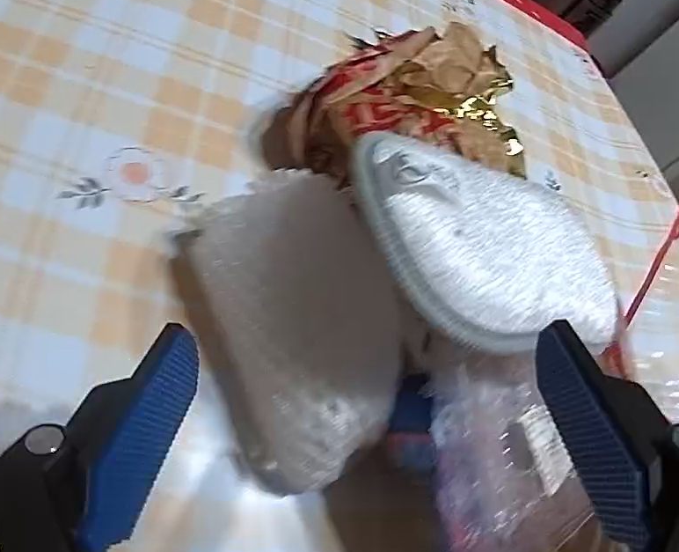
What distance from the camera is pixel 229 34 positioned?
0.309 meters

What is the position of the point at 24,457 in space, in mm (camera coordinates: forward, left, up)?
(74, 51, -31)

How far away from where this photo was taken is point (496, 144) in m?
0.283

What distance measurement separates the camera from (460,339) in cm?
16.6

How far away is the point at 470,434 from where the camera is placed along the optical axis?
0.196m

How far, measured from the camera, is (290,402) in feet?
0.648

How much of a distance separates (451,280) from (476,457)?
0.073 meters

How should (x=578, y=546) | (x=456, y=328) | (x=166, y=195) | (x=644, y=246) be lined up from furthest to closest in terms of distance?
(x=644, y=246) → (x=578, y=546) → (x=166, y=195) → (x=456, y=328)

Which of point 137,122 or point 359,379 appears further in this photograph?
point 137,122

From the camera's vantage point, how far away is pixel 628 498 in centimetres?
7.3

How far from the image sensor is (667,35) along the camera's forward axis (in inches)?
58.42

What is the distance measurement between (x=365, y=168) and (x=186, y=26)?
7.73 inches

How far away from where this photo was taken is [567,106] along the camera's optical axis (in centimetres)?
49.0

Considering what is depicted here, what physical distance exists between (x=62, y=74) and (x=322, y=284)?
0.176 metres

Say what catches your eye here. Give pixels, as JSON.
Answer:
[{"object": "white foam net sleeve", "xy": [300, 332]}, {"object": "crinkled clear bag", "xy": [492, 473]}]

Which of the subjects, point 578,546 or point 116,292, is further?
point 578,546

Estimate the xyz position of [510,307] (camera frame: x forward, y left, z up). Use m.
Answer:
(0.181, -0.059, -0.012)

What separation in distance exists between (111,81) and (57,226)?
91 millimetres
